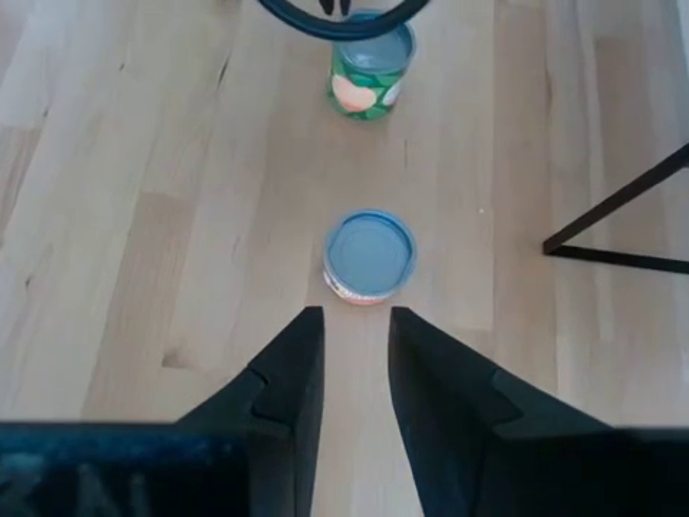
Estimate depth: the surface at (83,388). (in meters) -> 0.304 meters
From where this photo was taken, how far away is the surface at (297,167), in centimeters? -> 37.6 centimeters
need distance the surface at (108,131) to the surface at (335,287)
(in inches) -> 9.1 inches
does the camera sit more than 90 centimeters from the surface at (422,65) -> no
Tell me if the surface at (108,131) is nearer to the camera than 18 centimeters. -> no
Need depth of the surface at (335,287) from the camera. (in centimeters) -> 33.5 centimeters
